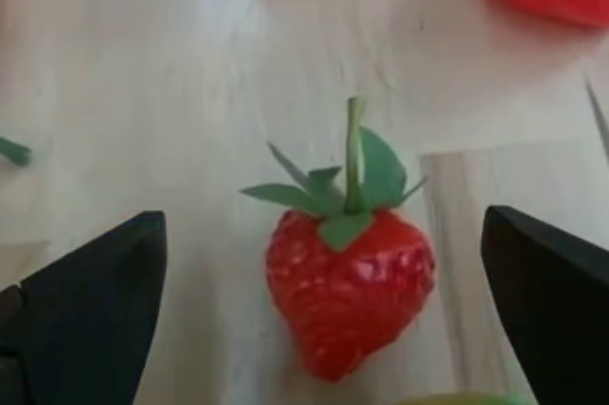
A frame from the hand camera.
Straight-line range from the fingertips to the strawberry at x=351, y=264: 0.3 in.
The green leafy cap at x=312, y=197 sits 0.4 in from the gripper's fingertips.
